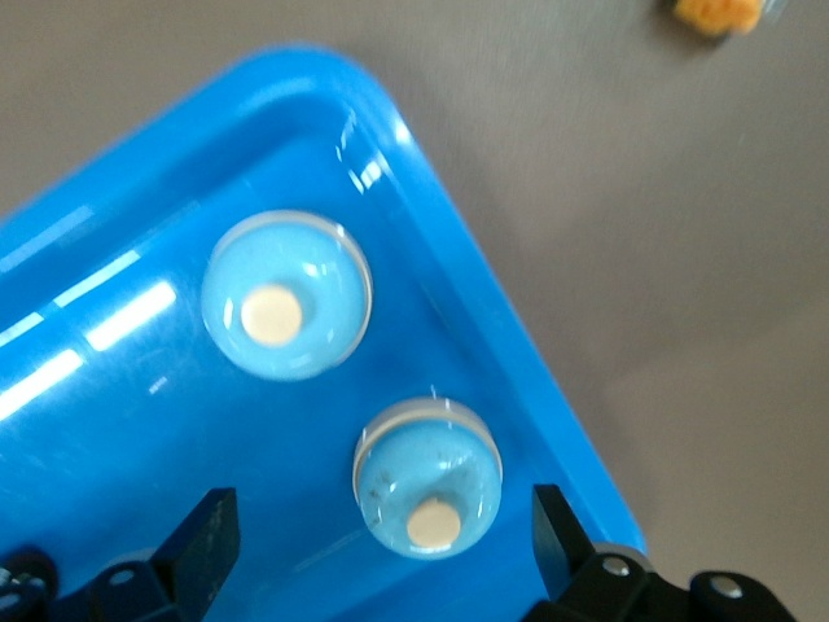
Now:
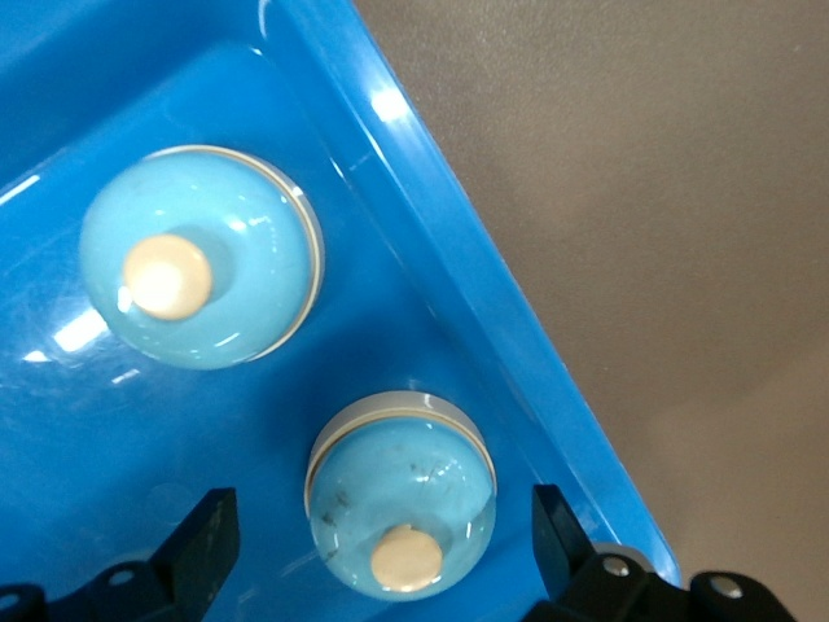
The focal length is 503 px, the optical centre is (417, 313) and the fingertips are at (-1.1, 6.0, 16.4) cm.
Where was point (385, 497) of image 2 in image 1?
[418, 477]
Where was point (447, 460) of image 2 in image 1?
[464, 451]
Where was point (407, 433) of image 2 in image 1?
[434, 430]
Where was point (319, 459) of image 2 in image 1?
[366, 448]
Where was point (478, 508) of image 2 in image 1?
[488, 489]
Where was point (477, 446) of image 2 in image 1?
[487, 441]
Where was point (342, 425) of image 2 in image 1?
[384, 423]
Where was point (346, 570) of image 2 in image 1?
[386, 534]
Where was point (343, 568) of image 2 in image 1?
[385, 532]
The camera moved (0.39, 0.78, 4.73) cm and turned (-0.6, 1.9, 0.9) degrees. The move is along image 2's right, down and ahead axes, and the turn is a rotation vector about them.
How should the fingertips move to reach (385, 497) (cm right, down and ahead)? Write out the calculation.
In image 1: (418, 477)
Lens distortion: small
With the camera's turn undone = (418, 477) rotated by (0.6, -1.9, -0.9) degrees = (404, 471)
Shift in y = 471 - 497 = -26 px
Pixels from centre = 471 - 313 = 158 px
Depth = (focal length * move down - pixels from centre * move ahead) / shift = (503 * 0.78 - 158 * 4.73) / (-26) = (392.34 - 747.34) / (-26) = -355 / (-26) = 13.7 cm
Right of the camera = (x - centre x) * depth / focal length = (385 - 417) * 13.7 / 503 = -0.9 cm
Down from the camera = (y - centre y) * depth / focal length = (497 - 313) * 13.7 / 503 = 5.0 cm
From the fingertips = (right, down, depth) - fingertips = (-0.9, 5.0, 13.7) - (-1.1, 6.0, 16.4) = (0.2, -1.0, -2.7) cm
Would the fingertips close on that exact spot? maybe
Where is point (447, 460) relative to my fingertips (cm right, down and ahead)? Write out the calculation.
In image 1: (464, 451)
Lens distortion: small
With the camera's turn undone = (464, 451) rotated by (0.6, -1.9, -0.9) degrees = (449, 444)
Shift in y = 444 - 460 = -16 px
Pixels from centre = 444 - 313 = 131 px
Depth = (focal length * move down - pixels from centre * move ahead) / shift = (503 * 0.78 - 131 * 4.73) / (-16) = (392.34 - 619.63) / (-16) = -227.29 / (-16) = 14.2 cm
Right of the camera = (x - centre x) * depth / focal length = (447 - 417) * 14.2 / 503 = 0.8 cm
Down from the camera = (y - centre y) * depth / focal length = (460 - 313) * 14.2 / 503 = 4.1 cm
From the fingertips = (right, down, depth) - fingertips = (0.8, 4.1, 14.2) - (-1.1, 6.0, 16.4) = (1.9, -1.9, -2.2) cm
Would the fingertips close on that exact spot? no
